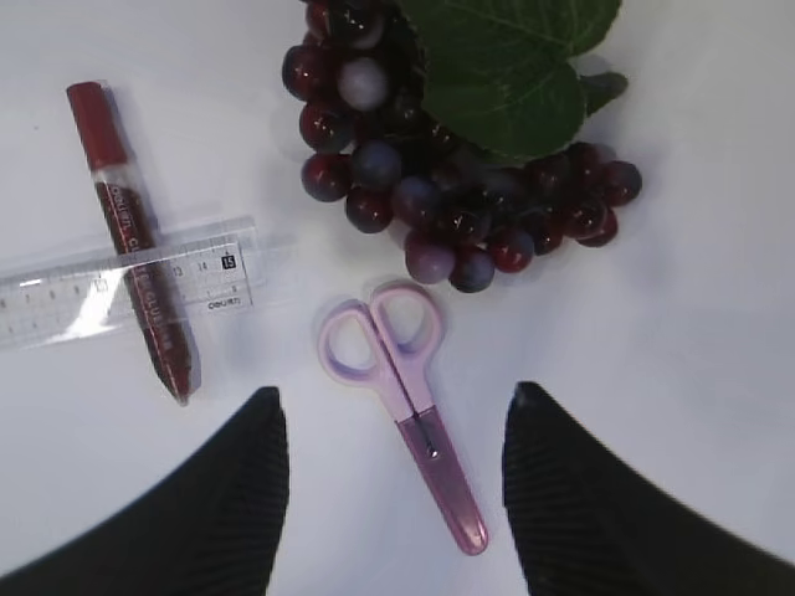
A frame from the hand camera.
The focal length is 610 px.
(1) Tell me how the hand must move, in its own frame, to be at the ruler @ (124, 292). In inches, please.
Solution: Measured from the fingertips in the end effector's frame, the ruler @ (124, 292) lies 4.0 in to the left, 1.2 in down and 4.6 in forward.
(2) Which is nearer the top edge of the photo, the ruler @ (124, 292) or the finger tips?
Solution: The ruler @ (124, 292) is nearer the top of the photo than the finger tips.
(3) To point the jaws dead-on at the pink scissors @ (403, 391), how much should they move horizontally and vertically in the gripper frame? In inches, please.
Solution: You'd move 0.2 in to the right and 3.1 in down.
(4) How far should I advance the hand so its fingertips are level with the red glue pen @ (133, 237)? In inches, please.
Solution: 4.9 in forward.
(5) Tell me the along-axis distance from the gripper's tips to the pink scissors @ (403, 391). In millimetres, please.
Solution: The pink scissors @ (403, 391): 114 mm.
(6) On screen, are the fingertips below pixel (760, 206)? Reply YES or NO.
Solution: YES.
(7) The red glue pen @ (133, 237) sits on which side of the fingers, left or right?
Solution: My answer: left.
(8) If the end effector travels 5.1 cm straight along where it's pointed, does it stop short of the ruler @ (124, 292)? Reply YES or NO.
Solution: YES
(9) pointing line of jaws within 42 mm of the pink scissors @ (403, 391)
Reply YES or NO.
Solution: NO
